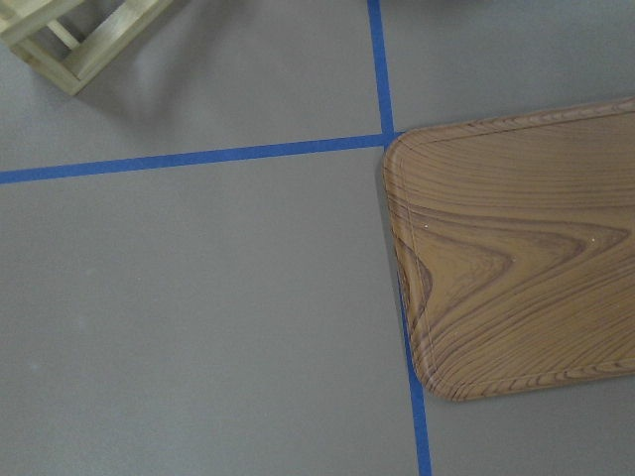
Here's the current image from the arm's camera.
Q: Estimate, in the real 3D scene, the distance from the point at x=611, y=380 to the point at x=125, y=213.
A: 412 mm
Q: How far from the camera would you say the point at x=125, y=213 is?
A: 376 mm
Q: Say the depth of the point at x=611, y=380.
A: 364 mm
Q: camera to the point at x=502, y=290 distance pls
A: 358 mm
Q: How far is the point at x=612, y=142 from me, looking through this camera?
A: 363 mm
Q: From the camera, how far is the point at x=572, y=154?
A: 363 mm
